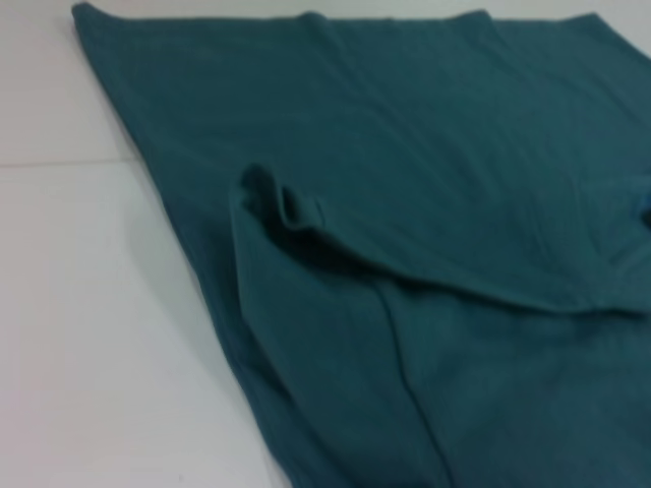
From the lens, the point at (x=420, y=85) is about 18 in away.
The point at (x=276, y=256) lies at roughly 11 in from the camera.
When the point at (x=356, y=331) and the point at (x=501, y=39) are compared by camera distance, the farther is the point at (x=501, y=39).
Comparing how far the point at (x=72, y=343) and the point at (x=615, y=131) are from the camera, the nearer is the point at (x=72, y=343).
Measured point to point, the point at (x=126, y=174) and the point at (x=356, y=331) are 6 in apart.
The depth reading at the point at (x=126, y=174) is 12 in.
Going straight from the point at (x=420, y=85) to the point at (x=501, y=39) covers 6 in.
